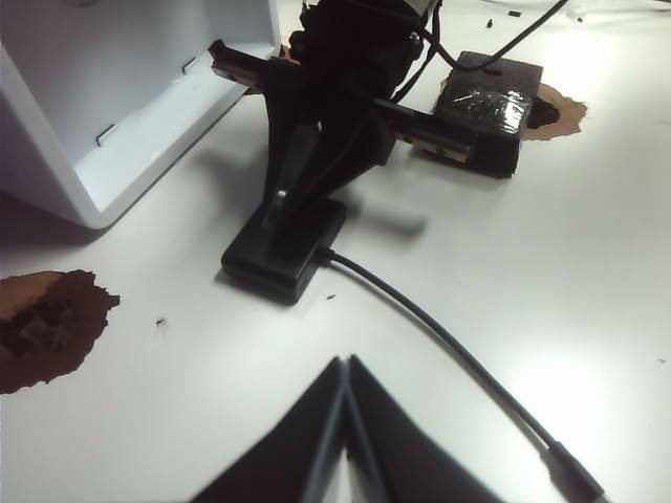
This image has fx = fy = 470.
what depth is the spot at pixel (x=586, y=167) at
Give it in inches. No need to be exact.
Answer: around 14 in
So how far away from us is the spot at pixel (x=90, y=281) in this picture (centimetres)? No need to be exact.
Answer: around 30 cm
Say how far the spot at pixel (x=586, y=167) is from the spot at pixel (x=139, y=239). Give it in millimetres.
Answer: around 317 mm
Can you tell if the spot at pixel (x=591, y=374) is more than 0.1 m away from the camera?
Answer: yes
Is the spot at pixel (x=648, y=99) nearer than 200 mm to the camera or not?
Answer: no
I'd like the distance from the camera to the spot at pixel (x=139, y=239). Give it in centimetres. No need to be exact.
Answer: around 32 cm
